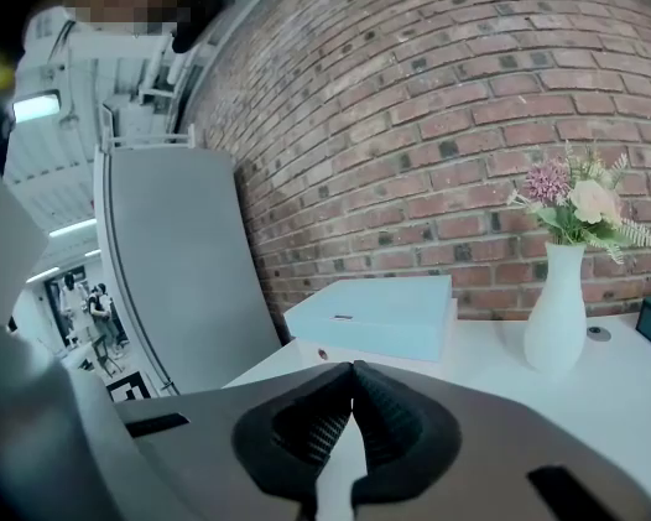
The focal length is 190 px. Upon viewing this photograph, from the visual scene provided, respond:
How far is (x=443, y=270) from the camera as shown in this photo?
405 mm

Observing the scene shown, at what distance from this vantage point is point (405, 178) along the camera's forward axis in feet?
1.362

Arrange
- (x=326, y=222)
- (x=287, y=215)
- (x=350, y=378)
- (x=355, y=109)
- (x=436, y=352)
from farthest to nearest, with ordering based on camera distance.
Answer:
(x=287, y=215) > (x=326, y=222) > (x=355, y=109) > (x=436, y=352) > (x=350, y=378)

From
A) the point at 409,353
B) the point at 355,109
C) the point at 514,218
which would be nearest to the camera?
the point at 409,353

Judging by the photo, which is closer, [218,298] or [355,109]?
[355,109]

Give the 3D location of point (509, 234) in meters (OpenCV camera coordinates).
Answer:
(0.390, -0.062, 0.289)

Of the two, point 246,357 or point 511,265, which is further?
point 246,357

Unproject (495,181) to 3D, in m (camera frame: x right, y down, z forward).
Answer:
(0.352, -0.175, 0.285)

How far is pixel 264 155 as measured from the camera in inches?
29.21

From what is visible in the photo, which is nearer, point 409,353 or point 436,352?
point 436,352

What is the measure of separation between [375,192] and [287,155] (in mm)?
388

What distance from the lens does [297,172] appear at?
25.29 inches

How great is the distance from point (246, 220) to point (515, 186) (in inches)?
41.45

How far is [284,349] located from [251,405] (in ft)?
1.625

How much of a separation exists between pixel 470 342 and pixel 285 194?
74.9cm

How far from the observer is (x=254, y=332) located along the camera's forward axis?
834 mm

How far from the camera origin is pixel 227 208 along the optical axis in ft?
2.621

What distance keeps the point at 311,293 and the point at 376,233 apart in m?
0.385

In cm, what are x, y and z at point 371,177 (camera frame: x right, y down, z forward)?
(12.0, -22.4, 47.1)

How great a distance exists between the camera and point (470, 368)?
246mm

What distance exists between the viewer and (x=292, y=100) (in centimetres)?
58.0

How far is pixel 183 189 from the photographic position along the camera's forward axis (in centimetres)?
67.0

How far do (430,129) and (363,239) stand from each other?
337 mm
